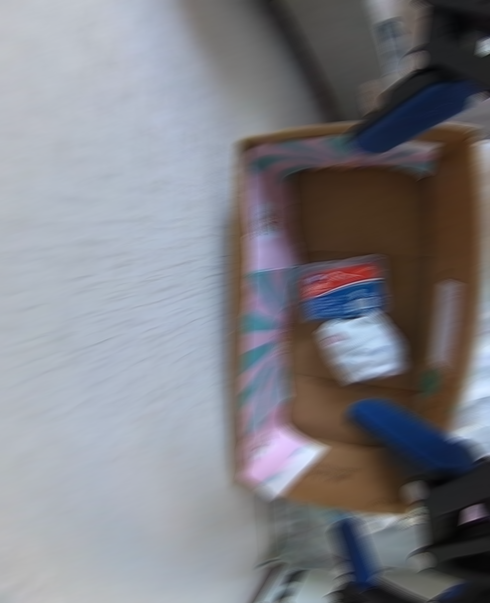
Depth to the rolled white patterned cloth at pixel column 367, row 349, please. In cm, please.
24.0 centimeters
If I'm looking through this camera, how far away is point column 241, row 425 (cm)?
23.5 centimeters
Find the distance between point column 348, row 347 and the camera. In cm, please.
24.5 centimeters
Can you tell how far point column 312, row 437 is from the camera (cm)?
31.1 centimeters
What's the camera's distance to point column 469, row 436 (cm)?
22.9 centimeters
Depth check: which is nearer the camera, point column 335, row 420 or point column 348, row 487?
Point column 348, row 487
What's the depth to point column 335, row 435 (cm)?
29.9 centimeters
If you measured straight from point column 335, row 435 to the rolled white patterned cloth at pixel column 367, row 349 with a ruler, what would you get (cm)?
12.6 centimeters
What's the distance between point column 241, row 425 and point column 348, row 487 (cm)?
14.0 centimeters
